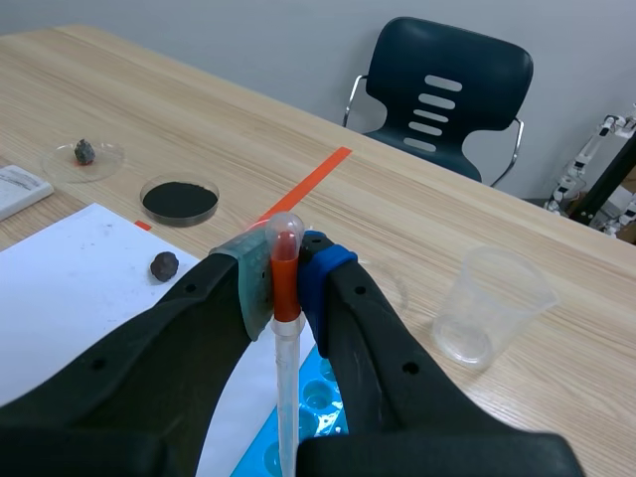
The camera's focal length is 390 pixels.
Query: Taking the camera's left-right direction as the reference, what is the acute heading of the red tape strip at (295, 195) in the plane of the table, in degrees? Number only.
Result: 60
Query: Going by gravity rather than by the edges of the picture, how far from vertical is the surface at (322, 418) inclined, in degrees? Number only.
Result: 87
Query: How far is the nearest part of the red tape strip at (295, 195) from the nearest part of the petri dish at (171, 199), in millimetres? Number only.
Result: 52
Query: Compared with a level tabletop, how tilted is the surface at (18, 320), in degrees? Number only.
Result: 0
